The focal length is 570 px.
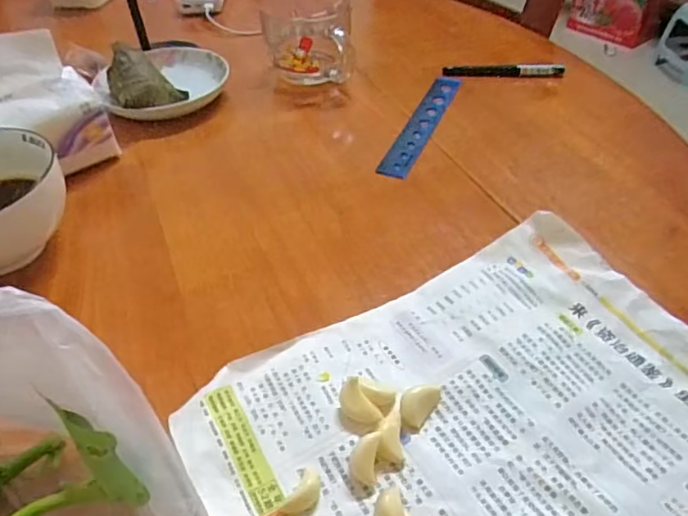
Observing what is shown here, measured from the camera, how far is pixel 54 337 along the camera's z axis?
292 millimetres

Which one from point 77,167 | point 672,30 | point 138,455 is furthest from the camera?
point 672,30

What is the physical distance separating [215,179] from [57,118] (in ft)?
0.51

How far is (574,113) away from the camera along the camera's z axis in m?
0.62

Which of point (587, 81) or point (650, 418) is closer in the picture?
point (650, 418)

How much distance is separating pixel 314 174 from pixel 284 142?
0.245ft

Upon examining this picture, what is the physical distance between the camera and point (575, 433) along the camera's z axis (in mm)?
342

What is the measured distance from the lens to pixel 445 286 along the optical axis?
430 millimetres

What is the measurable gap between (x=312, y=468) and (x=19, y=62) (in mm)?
464

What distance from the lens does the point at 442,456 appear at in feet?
1.10

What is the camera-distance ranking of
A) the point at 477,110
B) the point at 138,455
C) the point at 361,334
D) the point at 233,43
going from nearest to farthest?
1. the point at 138,455
2. the point at 361,334
3. the point at 477,110
4. the point at 233,43

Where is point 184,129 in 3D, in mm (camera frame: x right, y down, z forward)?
(-181, -146, 647)

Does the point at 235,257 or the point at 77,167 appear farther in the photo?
the point at 77,167

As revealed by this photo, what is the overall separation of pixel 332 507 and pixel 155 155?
0.43 metres

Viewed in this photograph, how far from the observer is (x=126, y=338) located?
1.364ft

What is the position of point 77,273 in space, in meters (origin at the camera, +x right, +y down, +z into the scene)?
(-0.222, 0.013, 0.472)

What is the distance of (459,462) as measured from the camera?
334 mm

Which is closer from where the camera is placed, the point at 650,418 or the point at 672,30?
the point at 650,418

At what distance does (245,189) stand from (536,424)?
13.28 inches

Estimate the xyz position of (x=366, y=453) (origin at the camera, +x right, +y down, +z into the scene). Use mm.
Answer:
(13, 112, 327)

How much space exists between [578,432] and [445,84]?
471 mm

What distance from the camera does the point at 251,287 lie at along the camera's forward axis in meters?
0.45

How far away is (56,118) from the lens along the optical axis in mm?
535
